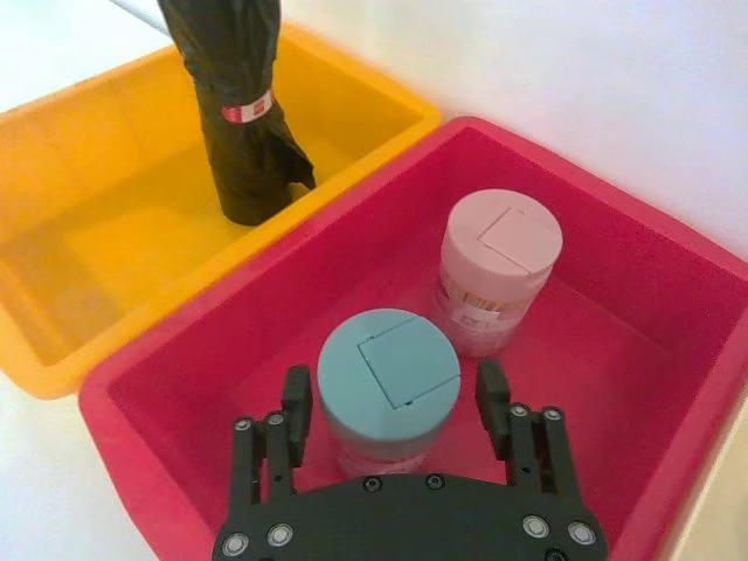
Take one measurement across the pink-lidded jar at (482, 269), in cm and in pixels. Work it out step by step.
Physical span ≈ 4.6 cm
Opposite edges: (442, 251), (537, 294)
Span in pixels = √((537 − 442)² + (294 − 251)²) = 104 px
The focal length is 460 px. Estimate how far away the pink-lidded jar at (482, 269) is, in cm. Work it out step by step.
Distance = focal length × physical span ÷ span in pixels = 460 × 4.6 ÷ 104 = 20.3 cm
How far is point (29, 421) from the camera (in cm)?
22.7
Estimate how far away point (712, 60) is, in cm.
19.0
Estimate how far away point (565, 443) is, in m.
0.14
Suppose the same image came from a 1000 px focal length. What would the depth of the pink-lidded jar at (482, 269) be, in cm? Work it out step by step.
Distance = focal length × physical span ÷ span in pixels = 1000 × 4.6 ÷ 104 = 44.2 cm
